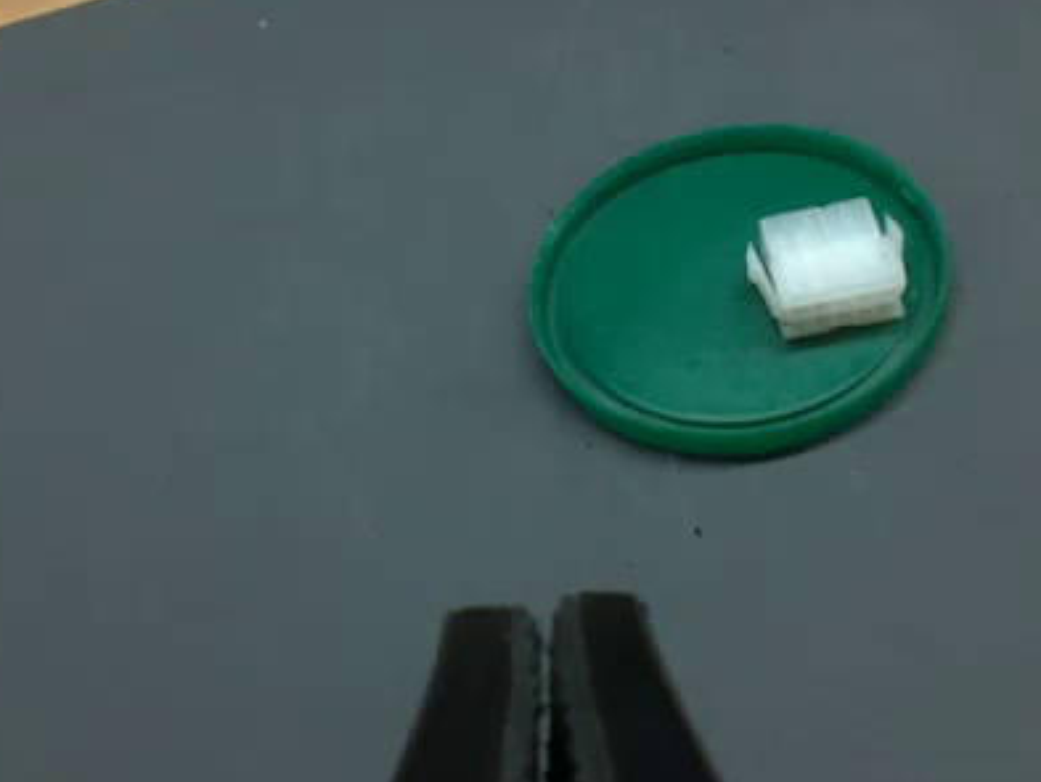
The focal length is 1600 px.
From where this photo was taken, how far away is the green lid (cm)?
33.5 cm
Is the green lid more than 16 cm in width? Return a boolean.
false
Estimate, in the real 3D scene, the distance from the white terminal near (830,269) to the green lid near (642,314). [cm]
4.0 cm
